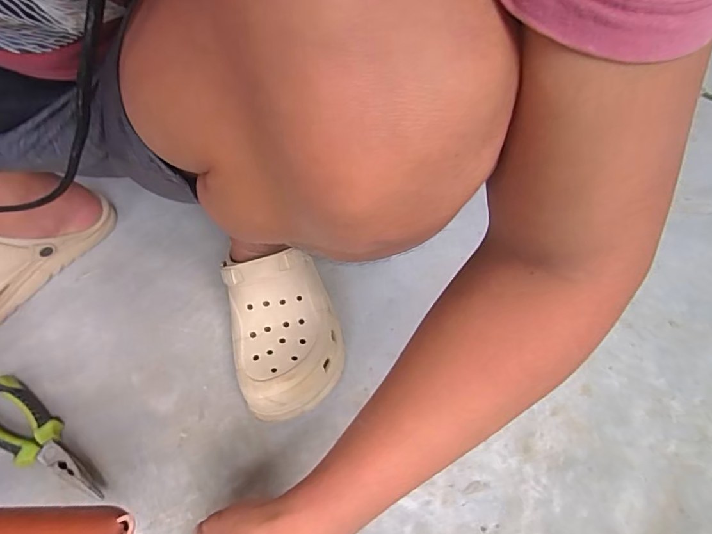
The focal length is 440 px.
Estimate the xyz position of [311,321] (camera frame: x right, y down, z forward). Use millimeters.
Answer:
(-49, 59, 474)

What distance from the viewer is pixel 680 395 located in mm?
464

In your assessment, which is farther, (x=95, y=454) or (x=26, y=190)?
(x=26, y=190)

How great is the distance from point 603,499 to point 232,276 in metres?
0.417

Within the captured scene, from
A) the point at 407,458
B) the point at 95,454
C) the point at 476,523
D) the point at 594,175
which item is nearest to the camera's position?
the point at 594,175

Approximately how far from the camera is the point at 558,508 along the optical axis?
1.336 ft

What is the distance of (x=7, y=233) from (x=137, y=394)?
260 mm

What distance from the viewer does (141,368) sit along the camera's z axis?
503 mm

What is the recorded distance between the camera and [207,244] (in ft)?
1.985

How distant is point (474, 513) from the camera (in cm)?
40.8

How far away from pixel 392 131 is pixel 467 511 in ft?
1.312

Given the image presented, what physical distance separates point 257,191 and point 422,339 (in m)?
0.156

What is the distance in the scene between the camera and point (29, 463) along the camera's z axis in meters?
0.430

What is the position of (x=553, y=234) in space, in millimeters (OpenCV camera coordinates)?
(91, -15, 205)

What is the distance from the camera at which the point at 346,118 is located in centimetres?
12.2

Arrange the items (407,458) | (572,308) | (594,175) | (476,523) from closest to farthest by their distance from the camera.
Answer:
1. (594,175)
2. (572,308)
3. (407,458)
4. (476,523)

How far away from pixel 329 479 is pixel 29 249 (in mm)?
492

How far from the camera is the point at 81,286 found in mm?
574

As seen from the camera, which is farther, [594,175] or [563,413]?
[563,413]

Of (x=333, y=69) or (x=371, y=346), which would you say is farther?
(x=371, y=346)

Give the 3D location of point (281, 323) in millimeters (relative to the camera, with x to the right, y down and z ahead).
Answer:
(-80, 60, 464)

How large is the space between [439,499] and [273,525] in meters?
0.197

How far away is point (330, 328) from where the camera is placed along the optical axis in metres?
0.481
